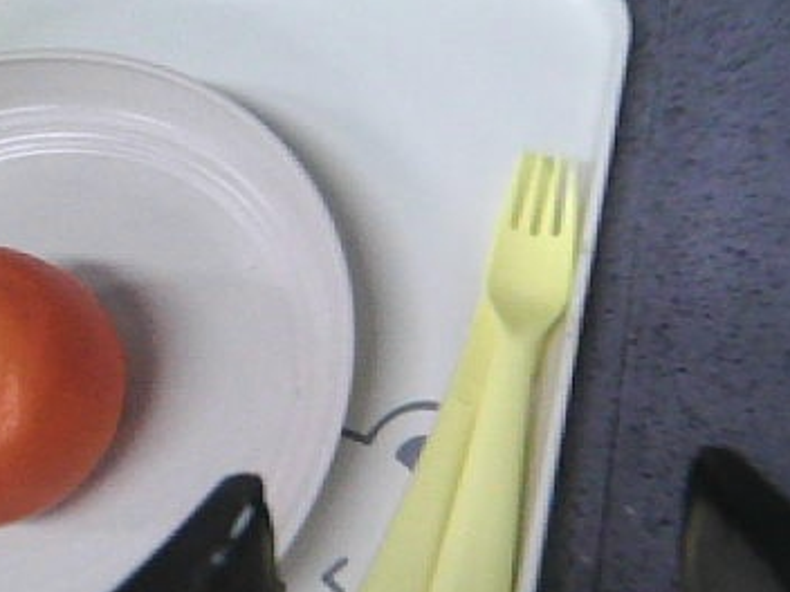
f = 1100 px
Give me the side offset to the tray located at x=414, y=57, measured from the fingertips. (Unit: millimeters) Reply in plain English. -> The horizontal offset in the image from the tool tip to the tray located at x=414, y=57 is 23mm left.
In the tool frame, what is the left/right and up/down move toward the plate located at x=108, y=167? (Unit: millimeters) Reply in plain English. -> The sideways and vertical offset from the gripper's axis to the plate located at x=108, y=167 is 118mm left and 29mm down.
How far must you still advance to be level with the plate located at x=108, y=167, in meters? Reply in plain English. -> Ignoring sideways offset, the plate located at x=108, y=167 is ahead of the fingertips along the tool axis by 0.236m.
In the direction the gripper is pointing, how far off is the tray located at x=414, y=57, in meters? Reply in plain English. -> The gripper's remaining advance to be level with the tray located at x=414, y=57 is 0.260m.
